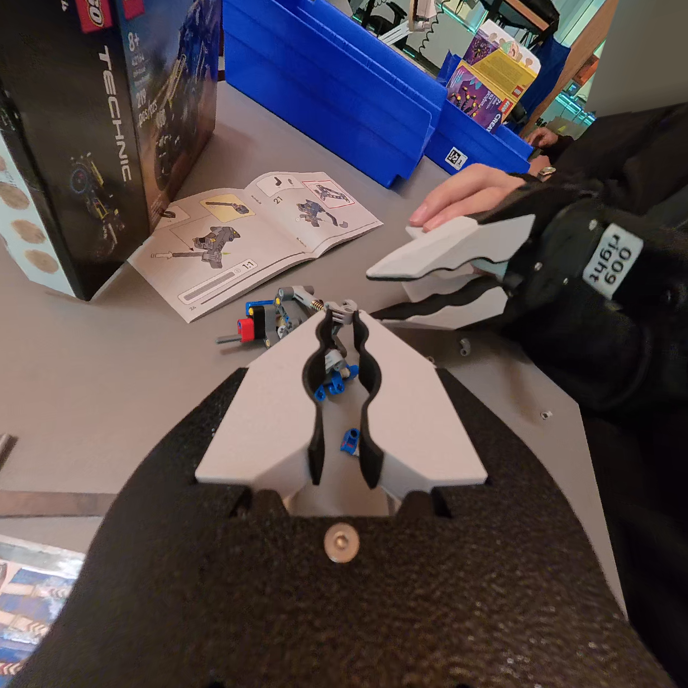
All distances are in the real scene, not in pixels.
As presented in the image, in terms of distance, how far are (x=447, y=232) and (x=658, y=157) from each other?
839 millimetres

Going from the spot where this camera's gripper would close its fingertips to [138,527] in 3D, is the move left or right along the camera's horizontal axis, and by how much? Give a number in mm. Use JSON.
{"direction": "left", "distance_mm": 39}

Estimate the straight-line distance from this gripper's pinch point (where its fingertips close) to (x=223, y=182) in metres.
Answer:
0.225

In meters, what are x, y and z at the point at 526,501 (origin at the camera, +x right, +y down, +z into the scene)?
(0.038, 0.033, 0.060)

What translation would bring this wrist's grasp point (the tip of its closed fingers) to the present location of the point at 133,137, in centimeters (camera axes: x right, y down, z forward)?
(-11.4, -9.8, 0.4)

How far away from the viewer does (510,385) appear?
0.296 m

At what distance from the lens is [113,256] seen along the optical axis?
0.177 metres

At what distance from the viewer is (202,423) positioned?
7.7 cm

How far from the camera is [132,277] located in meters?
0.193

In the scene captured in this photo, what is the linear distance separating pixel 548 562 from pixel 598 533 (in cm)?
28.1

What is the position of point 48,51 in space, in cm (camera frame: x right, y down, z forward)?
(-10.2, -10.1, 9.9)

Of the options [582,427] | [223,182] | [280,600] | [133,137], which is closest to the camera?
[280,600]

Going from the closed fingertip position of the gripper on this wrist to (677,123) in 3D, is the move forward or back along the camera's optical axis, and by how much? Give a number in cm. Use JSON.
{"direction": "forward", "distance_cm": 45.7}

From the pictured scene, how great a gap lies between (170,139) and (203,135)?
9.7cm

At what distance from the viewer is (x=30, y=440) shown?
131 mm

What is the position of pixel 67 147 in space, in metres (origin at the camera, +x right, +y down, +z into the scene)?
(-0.114, -0.081, 0.120)

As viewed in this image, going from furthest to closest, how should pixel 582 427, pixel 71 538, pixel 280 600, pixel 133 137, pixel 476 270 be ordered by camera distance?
1. pixel 582 427
2. pixel 476 270
3. pixel 133 137
4. pixel 71 538
5. pixel 280 600

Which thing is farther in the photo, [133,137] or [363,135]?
[363,135]

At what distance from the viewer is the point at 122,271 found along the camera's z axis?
0.192m

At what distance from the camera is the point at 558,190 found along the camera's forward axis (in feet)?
0.538

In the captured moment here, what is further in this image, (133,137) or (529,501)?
(133,137)

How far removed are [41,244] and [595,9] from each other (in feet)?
24.155

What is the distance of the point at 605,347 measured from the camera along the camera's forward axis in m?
0.290

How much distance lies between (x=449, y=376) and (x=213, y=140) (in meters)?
0.363

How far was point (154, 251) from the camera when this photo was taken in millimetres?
207

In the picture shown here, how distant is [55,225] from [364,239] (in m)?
0.262

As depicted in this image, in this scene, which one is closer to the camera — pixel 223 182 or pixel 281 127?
pixel 223 182
